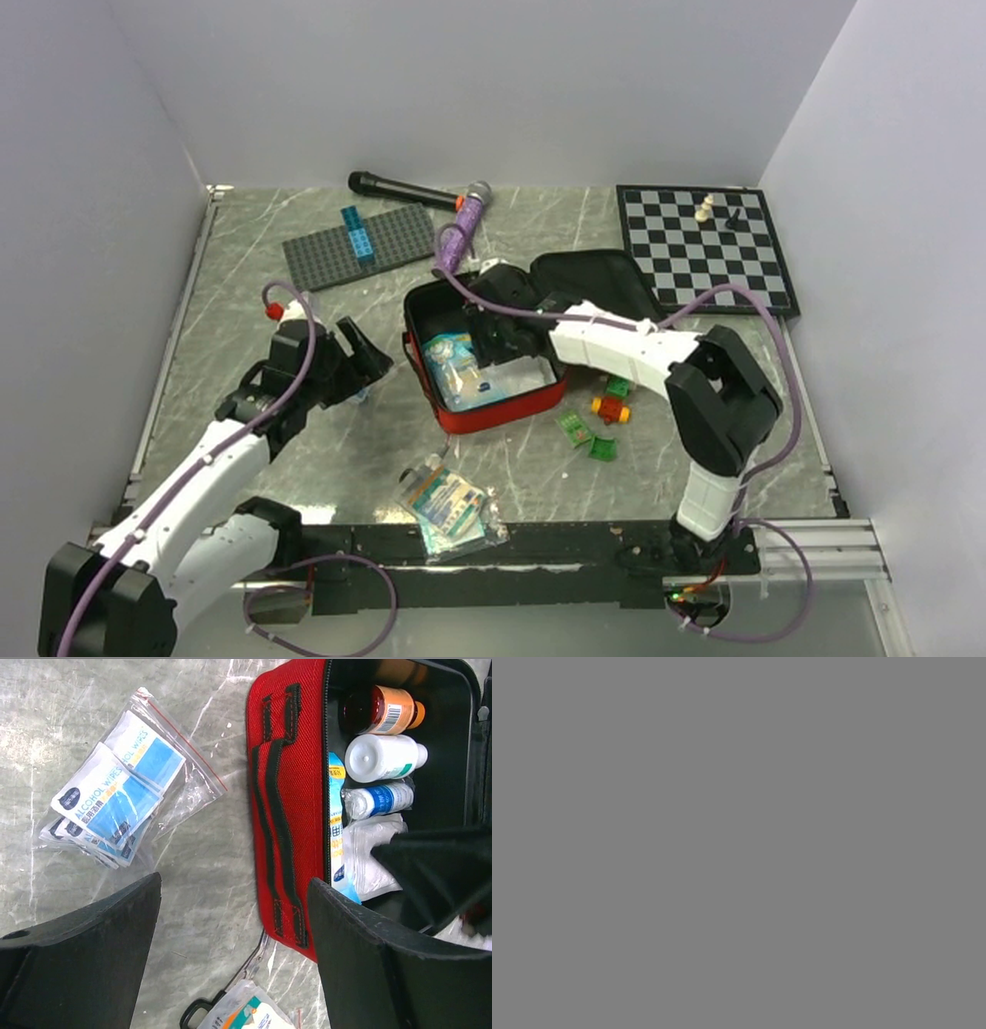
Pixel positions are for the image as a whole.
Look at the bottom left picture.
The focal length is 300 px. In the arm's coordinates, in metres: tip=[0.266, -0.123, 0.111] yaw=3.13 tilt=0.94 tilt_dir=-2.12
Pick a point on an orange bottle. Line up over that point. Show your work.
Orange bottle: pixel (384, 709)
Spot straight below the gripper: (164, 856)
Error right in the image ≈ 0.185 m
Error up in the image ≈ 0.128 m
Image right, in the arm's axes = (cos(yaw), sin(yaw)) = (cos(3.13), sin(3.13)) = (-1.000, 0.012)
Image up, in the arm's axes = (-sin(yaw), cos(yaw)) = (-0.012, -1.000)
Move = error right × image right + error up × image up = 0.185 × (-1.000, 0.012) + 0.128 × (-0.012, -1.000) = (-0.187, -0.126) m
Target = tip + move = (0.266, -0.123) + (-0.187, -0.126) = (0.079, -0.249) m
Length of the move = √((-0.187)² + (-0.126)²) = 0.225 m
Lined up before the move (within 0.02 m)? 0.225 ≥ 0.02, so no
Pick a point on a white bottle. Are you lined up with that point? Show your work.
White bottle: pixel (381, 754)
Spot straight below the gripper: (164, 856)
Error right in the image ≈ 0.188 m
Error up in the image ≈ 0.089 m
Image right, in the arm's axes = (cos(yaw), sin(yaw)) = (cos(3.13), sin(3.13)) = (-1.000, 0.012)
Image up, in the arm's axes = (-sin(yaw), cos(yaw)) = (-0.012, -1.000)
Move = error right × image right + error up × image up = 0.188 × (-1.000, 0.012) + 0.089 × (-0.012, -1.000) = (-0.189, -0.087) m
Target = tip + move = (0.266, -0.123) + (-0.189, -0.087) = (0.077, -0.210) m
Length of the move = √((-0.189)² + (-0.087)²) = 0.208 m
Lined up (within 0.02 m)? 0.208 ≥ 0.02, so no
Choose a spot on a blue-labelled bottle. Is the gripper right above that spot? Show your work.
Blue-labelled bottle: pixel (377, 801)
Spot straight below the gripper: (164, 856)
Error right in the image ≈ 0.200 m
Error up in the image ≈ 0.046 m
Image right, in the arm's axes = (cos(yaw), sin(yaw)) = (cos(3.13), sin(3.13)) = (-1.000, 0.012)
Image up, in the arm's axes = (-sin(yaw), cos(yaw)) = (-0.012, -1.000)
Move = error right × image right + error up × image up = 0.200 × (-1.000, 0.012) + 0.046 × (-0.012, -1.000) = (-0.201, -0.044) m
Target = tip + move = (0.266, -0.123) + (-0.201, -0.044) = (0.065, -0.167) m
Length of the move = √((-0.201)² + (-0.044)²) = 0.206 m
Lined up (within 0.02 m)? 0.206 ≥ 0.02, so no
